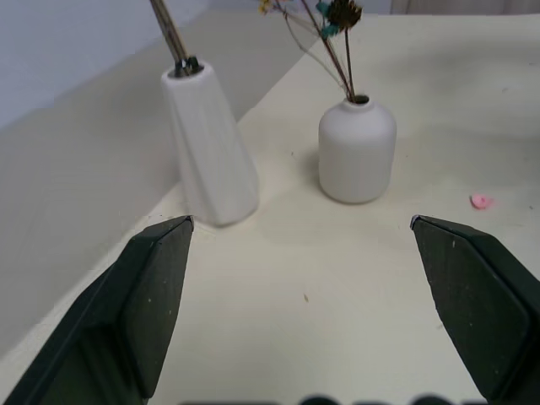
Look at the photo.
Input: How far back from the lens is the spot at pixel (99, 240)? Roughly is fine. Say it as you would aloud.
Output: thirty-four centimetres
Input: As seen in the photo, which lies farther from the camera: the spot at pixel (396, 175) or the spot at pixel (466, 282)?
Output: the spot at pixel (396, 175)
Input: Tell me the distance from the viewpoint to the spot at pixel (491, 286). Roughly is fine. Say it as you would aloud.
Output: seven centimetres
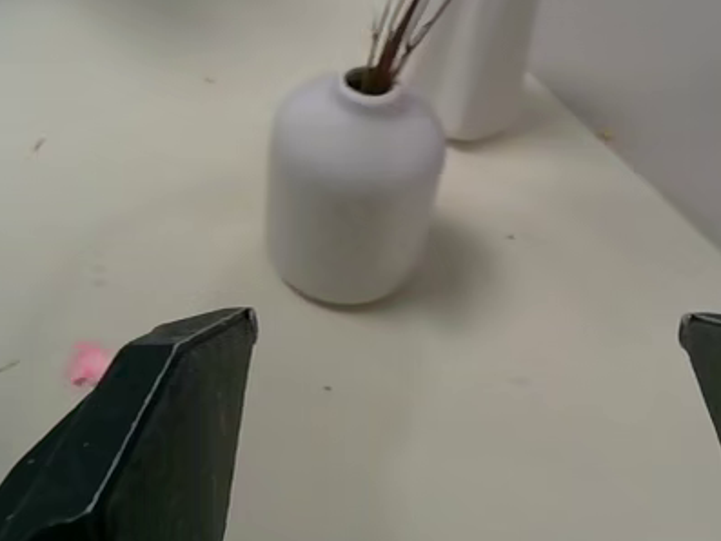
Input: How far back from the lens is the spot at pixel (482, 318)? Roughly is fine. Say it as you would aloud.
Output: thirty-three centimetres
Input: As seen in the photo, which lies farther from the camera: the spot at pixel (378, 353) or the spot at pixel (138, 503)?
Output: the spot at pixel (378, 353)
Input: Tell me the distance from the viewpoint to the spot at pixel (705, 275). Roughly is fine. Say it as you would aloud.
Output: thirty-seven centimetres
